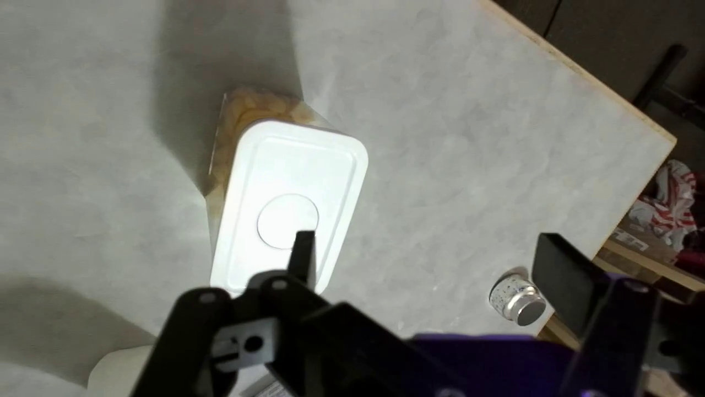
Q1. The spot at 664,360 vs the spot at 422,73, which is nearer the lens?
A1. The spot at 664,360, by the look of it.

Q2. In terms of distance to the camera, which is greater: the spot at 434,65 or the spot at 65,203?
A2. The spot at 434,65 is further away.

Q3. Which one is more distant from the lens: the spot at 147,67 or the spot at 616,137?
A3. The more distant is the spot at 616,137.

